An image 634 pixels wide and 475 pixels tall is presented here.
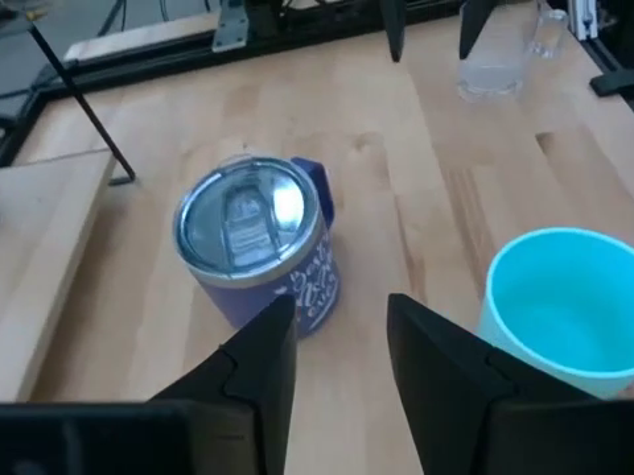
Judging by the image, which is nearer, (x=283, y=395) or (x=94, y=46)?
(x=283, y=395)

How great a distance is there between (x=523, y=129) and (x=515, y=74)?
0.064 meters

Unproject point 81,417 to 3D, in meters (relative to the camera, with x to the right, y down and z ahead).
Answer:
(-0.019, 0.015, 0.034)

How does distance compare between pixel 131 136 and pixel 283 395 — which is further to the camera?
pixel 131 136

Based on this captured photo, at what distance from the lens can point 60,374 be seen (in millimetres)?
351

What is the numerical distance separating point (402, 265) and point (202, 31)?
0.522 meters

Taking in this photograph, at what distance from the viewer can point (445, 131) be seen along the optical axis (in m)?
0.440

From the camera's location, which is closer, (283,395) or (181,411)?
(181,411)

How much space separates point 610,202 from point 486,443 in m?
0.368

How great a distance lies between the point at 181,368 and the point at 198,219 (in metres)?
0.129

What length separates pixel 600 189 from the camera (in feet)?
1.189

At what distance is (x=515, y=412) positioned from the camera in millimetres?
54

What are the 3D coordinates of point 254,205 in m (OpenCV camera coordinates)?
(-0.042, -0.022, 0.285)

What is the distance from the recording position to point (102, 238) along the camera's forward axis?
0.441m

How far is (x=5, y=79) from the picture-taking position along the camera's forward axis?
2.705 meters

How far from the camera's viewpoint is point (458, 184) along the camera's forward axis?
0.394m

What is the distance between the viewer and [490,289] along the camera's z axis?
22.8cm

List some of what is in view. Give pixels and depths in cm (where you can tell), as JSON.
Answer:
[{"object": "clear cup", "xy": [495, 65]}, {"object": "blue-purple mug", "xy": [262, 244], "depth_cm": 26.6}]
